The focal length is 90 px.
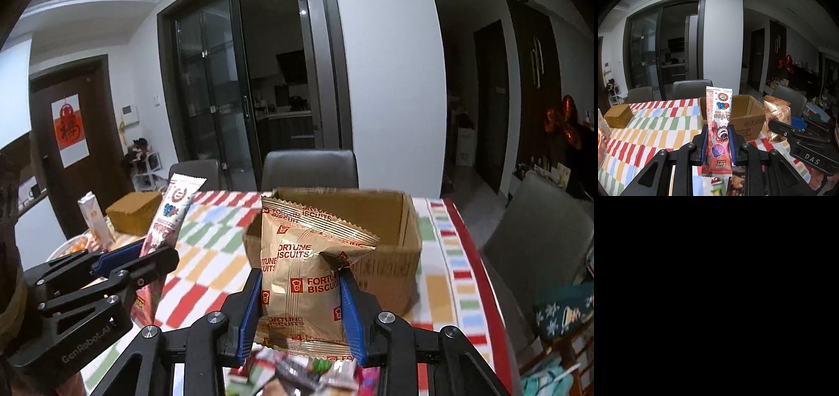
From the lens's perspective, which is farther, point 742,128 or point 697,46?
point 697,46

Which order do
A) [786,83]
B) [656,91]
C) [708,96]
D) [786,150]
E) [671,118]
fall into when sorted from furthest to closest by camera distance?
1. [786,83]
2. [656,91]
3. [671,118]
4. [786,150]
5. [708,96]

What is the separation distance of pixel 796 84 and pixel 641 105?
3.569 metres

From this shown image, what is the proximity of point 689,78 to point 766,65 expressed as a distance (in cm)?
206.5

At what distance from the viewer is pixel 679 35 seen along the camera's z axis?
262.4cm

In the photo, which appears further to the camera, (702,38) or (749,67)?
(749,67)

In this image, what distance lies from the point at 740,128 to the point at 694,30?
5.095 feet

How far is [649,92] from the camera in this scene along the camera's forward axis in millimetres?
677

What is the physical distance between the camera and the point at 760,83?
8.947 feet

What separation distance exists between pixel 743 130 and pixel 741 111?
0.152 meters

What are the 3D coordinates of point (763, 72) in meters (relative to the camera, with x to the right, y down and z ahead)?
(1.330, -0.765, 2.470)

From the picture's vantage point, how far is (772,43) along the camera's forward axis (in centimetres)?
192.3

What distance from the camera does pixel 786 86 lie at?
72.7 cm

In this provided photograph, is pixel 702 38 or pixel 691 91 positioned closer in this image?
pixel 691 91

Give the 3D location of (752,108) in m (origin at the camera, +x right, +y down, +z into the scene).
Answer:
(0.153, 0.049, 0.406)

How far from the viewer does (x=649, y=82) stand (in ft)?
4.519

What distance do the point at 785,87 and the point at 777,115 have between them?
0.815m

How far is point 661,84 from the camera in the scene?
1419mm

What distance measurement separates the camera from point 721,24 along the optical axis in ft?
3.542

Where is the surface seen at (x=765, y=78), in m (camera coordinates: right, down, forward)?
(1.333, -0.565, 2.416)

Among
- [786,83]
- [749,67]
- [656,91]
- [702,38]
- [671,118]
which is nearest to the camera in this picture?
[671,118]

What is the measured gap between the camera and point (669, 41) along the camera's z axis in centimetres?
268.1

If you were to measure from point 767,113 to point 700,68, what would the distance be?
1330mm
